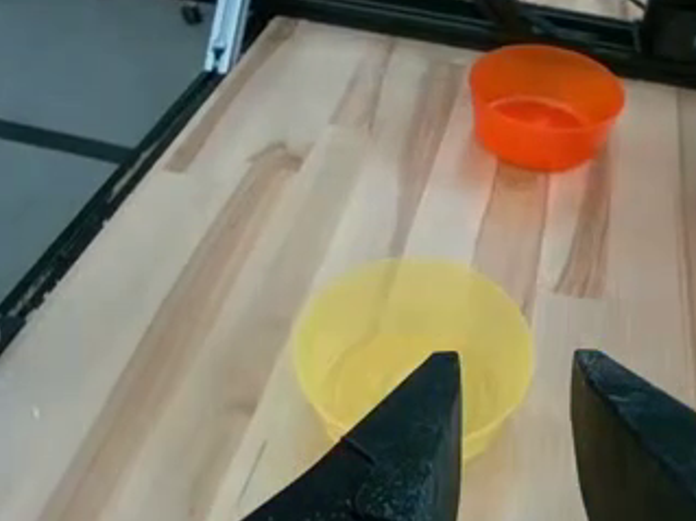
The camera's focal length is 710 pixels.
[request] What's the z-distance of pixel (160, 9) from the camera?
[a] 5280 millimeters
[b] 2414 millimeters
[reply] b
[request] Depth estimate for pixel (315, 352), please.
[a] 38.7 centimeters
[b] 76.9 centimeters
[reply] a
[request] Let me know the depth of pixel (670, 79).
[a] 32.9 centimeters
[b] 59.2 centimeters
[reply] b
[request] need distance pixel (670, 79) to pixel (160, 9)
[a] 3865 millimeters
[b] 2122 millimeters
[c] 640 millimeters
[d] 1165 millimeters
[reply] b
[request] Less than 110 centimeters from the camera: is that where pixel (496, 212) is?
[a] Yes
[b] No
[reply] a
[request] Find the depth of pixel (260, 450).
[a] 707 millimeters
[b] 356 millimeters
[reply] b
